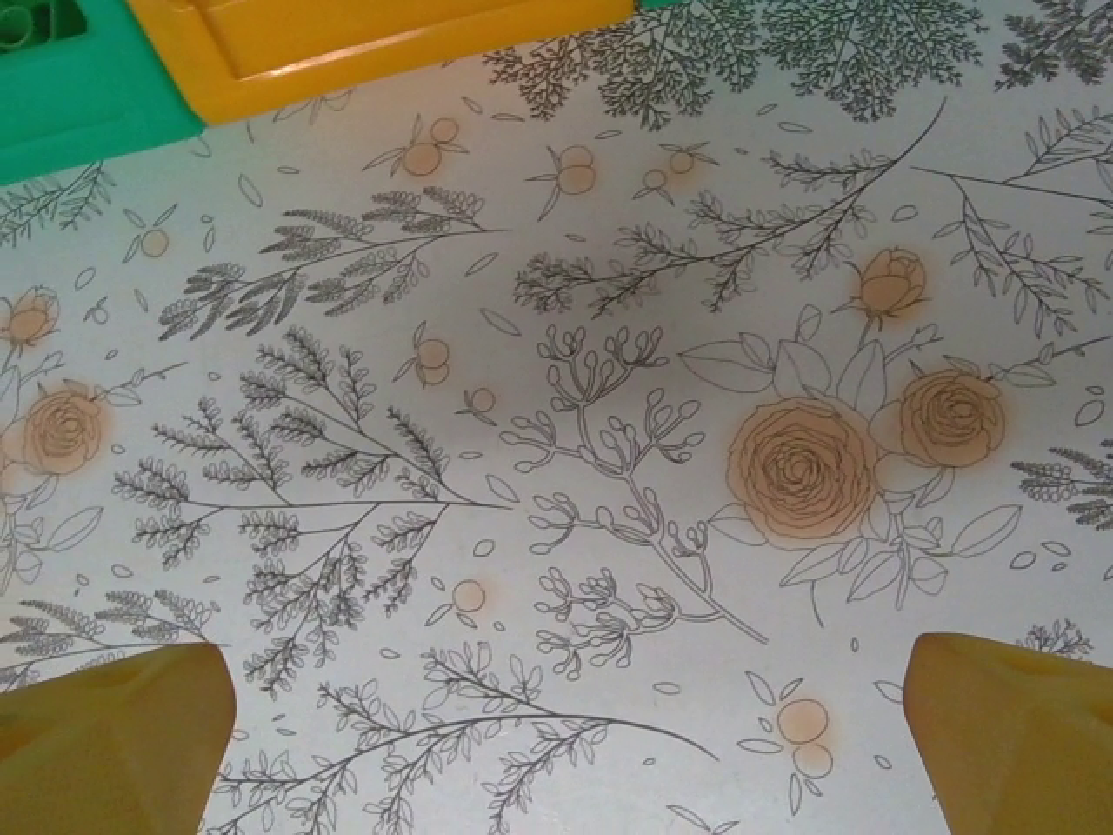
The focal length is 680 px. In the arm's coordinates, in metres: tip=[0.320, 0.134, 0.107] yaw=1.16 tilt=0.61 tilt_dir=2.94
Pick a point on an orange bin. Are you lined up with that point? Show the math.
Orange bin: at (240, 60)
Going straight down, the gripper lands at: (616, 599)
Offset right in the image ≈ -0.088 m
Offset up in the image ≈ 0.139 m
Image right, in the arm's axes = (cos(yaw), sin(yaw)) = (cos(1.16), sin(1.16)) = (0.399, 0.917)
Image up, in the arm's axes = (-sin(yaw), cos(yaw)) = (-0.917, 0.399)
Move = offset right × image right + offset up × image up = -0.088 × (0.399, 0.917) + 0.139 × (-0.917, 0.399) = (-0.163, -0.025) m
New position = tip + move = (0.320, 0.134) + (-0.163, -0.025) = (0.157, 0.109) m
Distance to move = √((-0.163)² + (-0.025)²) = 0.165 m
Lined up (within 0.02 m)? 0.165 ≥ 0.02, so no
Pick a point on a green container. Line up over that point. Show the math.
Green container: at (87, 91)
Going straight down, the gripper lands at: (616, 599)
Offset right in the image ≈ -0.130 m
Offset up in the image ≈ 0.134 m
Image right, in the arm's axes = (cos(yaw), sin(yaw)) = (cos(1.16), sin(1.16)) = (0.399, 0.917)
Image up, in the arm's axes = (-sin(yaw), cos(yaw)) = (-0.917, 0.399)
Move = offset right × image right + offset up × image up = -0.130 × (0.399, 0.917) + 0.134 × (-0.917, 0.399) = (-0.175, -0.066) m
New position = tip + move = (0.320, 0.134) + (-0.175, -0.066) = (0.145, 0.068) m
Distance to move = √((-0.175)² + (-0.066)²) = 0.187 m
Lined up before moving (within 0.02 m)? 0.187 ≥ 0.02, so no
